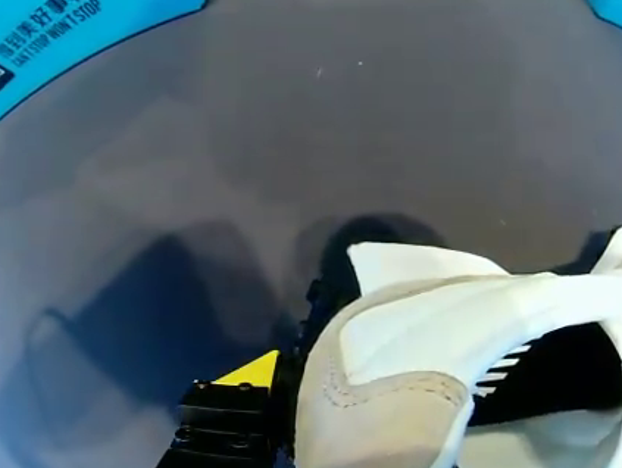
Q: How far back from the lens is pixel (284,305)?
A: around 16.6 cm
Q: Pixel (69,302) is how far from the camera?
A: around 18.6 cm
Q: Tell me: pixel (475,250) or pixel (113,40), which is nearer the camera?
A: pixel (475,250)
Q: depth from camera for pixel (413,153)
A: around 16.7 cm
